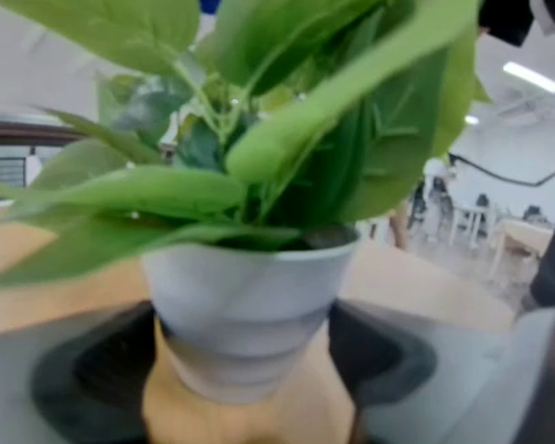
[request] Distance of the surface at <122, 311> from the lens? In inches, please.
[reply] 2.9
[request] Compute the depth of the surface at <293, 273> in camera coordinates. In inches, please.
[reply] 2.7
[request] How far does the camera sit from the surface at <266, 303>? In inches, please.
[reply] 2.8
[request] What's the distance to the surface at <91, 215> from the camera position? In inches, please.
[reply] 2.6
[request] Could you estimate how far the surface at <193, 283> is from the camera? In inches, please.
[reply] 2.7
